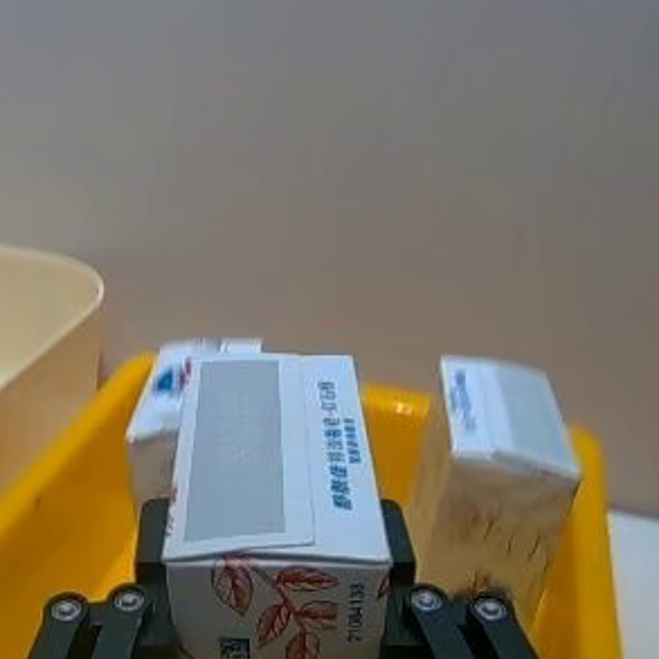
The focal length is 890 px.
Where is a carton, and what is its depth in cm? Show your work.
Position in the image: (275, 545)
Edges: (167, 536), (385, 536)
Span in pixels = 385 - 167 = 218 px
Actual span ~ 3.5 cm
Depth = focal length * actual span / span in pixels = 890 * 3.5 / 218 = 14.3 cm
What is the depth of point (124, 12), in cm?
37.7
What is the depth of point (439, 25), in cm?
33.9
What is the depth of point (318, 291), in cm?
40.2
